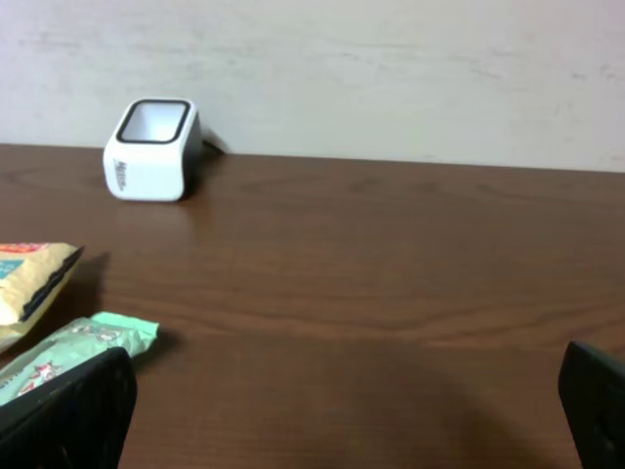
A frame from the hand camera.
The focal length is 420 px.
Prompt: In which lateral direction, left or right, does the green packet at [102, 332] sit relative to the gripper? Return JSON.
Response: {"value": "left"}

